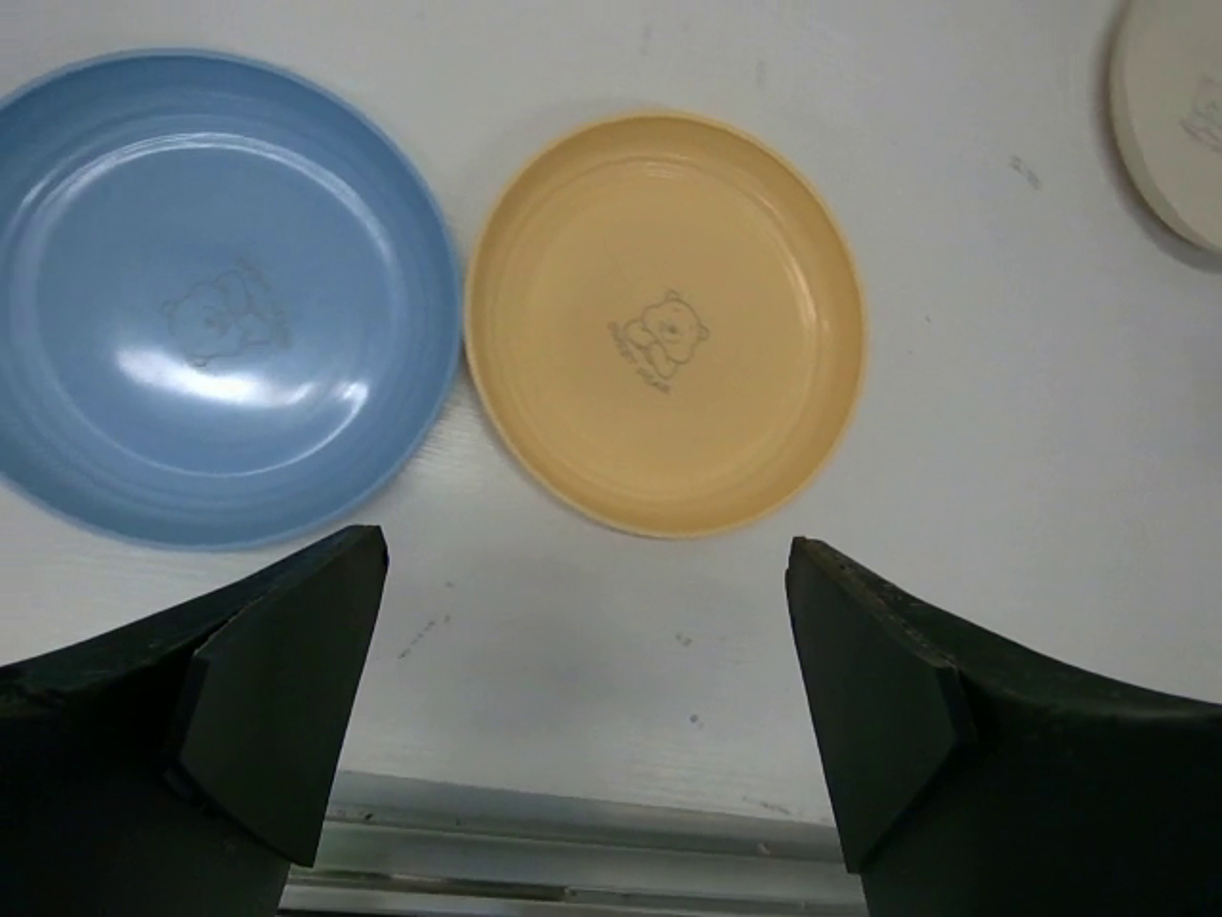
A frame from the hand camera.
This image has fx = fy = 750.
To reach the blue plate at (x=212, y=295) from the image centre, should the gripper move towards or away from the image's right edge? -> Away from.
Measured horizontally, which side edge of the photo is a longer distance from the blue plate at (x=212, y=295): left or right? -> Right.
